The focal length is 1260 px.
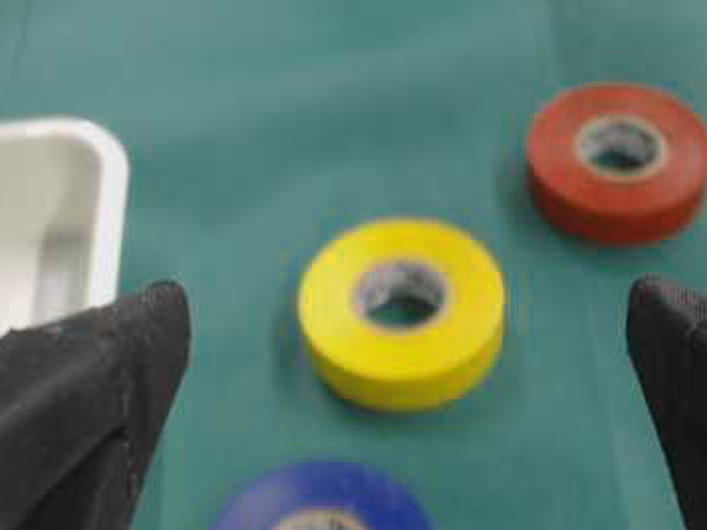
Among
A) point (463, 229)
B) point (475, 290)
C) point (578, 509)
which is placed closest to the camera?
point (578, 509)

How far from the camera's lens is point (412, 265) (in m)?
0.471

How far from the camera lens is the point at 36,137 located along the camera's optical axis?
49.1cm

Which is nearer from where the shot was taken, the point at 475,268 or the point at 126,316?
the point at 126,316

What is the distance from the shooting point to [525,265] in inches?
19.26

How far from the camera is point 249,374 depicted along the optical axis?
1.518 ft

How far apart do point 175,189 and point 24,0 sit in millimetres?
160

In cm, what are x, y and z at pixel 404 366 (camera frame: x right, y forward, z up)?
(1.8, 43.7, -3.5)

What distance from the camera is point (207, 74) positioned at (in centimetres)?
57.7

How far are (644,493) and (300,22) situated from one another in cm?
28.9

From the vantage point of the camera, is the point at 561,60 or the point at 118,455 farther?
the point at 561,60

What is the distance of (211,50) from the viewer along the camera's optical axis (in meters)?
0.588

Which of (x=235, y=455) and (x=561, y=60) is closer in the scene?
(x=235, y=455)

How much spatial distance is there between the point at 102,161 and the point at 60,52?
13.7cm

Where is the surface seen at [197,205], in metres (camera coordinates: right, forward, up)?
(-0.064, 0.521, 0.025)

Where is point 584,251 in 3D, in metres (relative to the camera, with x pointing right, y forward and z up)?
(0.091, 0.492, 0.005)

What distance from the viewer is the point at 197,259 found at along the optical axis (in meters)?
0.502

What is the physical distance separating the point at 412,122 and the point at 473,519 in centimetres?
19.7

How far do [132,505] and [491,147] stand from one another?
1.321 feet

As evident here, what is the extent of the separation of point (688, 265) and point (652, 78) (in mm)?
111

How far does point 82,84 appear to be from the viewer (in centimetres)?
57.8

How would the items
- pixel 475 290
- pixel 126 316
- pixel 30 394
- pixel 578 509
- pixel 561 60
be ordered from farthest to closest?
pixel 561 60, pixel 475 290, pixel 578 509, pixel 126 316, pixel 30 394

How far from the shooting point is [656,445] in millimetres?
431
